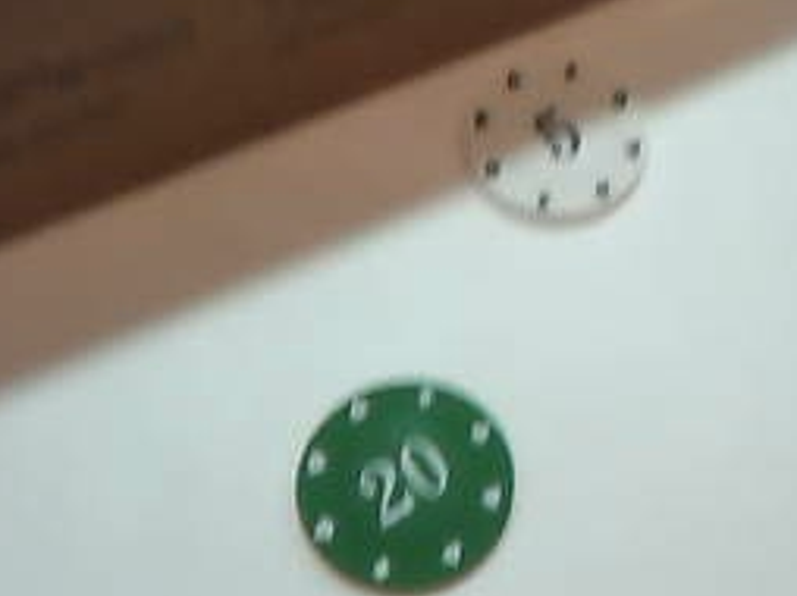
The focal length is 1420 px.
[INFO] object width the green chip @ (409,472) (millimeters): 38
[INFO] object width the white chip @ (553,139) (millimeters): 36
[INFO] farther from viewpoint the white chip @ (553,139) vs the green chip @ (409,472): white chip
